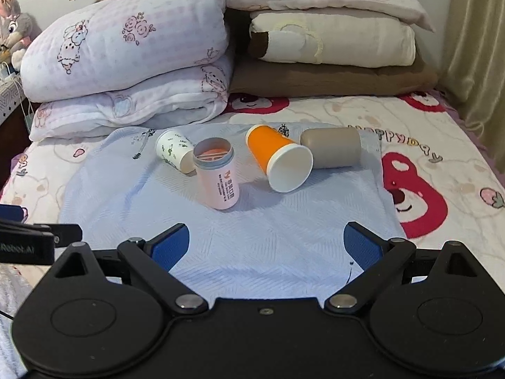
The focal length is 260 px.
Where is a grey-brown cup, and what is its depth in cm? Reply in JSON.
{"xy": [333, 148], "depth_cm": 45.7}
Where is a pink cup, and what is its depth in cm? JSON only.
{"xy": [217, 175], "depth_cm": 37.6}
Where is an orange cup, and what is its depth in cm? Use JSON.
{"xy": [277, 157], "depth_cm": 41.7}
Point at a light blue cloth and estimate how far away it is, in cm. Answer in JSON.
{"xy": [286, 222], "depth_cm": 41.6}
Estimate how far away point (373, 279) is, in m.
0.065
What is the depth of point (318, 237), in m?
0.391
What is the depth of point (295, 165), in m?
0.440
